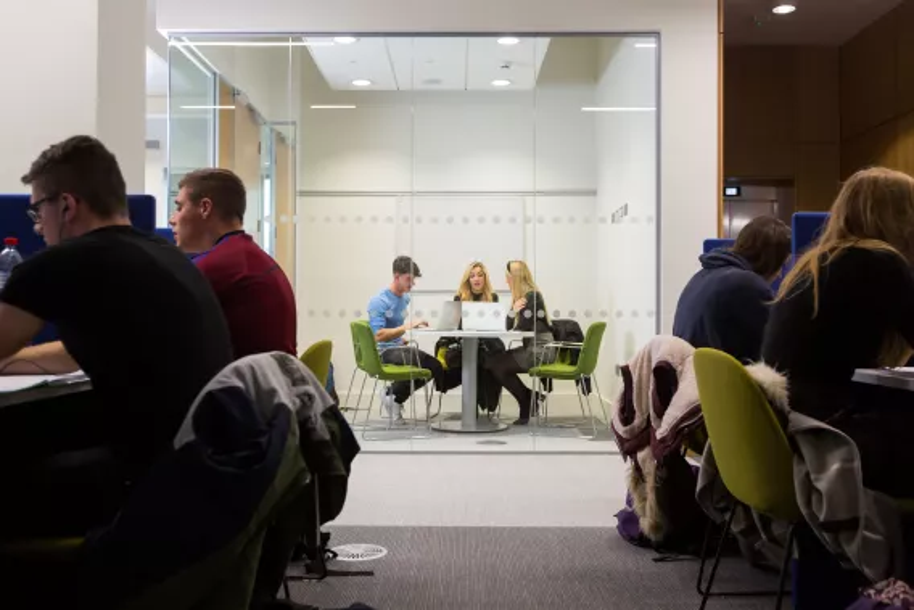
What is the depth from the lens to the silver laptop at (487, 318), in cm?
659.4
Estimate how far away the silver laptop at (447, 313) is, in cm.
657.8
